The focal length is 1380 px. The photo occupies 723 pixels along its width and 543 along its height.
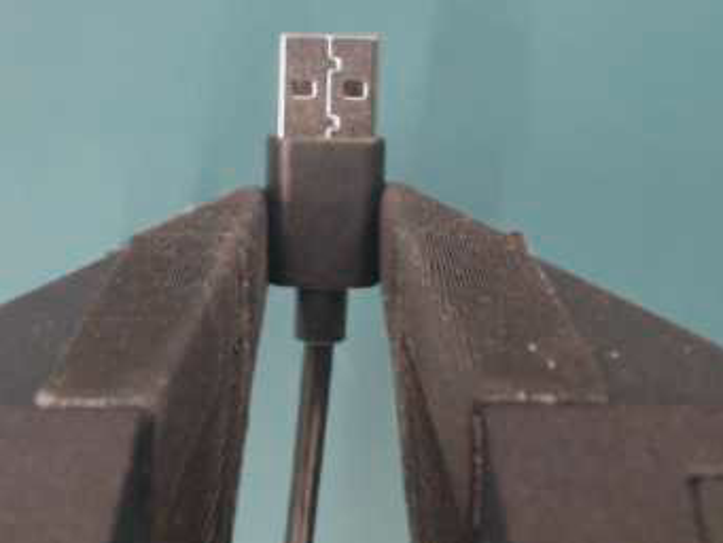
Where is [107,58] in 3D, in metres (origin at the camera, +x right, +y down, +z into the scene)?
(-0.037, -0.031, 0.200)

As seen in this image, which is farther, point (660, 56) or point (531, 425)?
point (660, 56)

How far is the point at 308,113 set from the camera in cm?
16.6

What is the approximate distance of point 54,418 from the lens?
0.08 meters

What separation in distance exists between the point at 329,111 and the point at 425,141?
0.05 meters

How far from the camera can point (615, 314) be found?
0.11 meters

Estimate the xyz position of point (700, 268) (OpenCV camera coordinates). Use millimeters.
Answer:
(54, -1, 221)

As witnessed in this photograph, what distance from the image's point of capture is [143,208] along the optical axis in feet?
0.67

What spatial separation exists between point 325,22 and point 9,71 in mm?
47

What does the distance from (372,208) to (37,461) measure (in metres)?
0.09

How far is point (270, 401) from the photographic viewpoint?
217mm

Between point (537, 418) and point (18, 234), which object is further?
point (18, 234)

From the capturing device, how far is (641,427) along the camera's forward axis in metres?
0.09

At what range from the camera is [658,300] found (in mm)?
221

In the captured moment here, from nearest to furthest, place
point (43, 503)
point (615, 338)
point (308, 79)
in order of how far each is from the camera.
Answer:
point (43, 503) → point (615, 338) → point (308, 79)

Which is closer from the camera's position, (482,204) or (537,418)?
(537,418)

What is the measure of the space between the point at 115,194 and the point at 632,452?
13.3 centimetres

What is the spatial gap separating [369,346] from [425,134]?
0.111ft

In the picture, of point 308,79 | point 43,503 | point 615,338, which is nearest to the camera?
point 43,503

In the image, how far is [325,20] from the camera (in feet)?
0.67

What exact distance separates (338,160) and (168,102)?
0.05m

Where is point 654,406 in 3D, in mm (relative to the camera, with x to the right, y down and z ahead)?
(18, 8, 88)

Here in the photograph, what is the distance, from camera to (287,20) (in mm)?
204
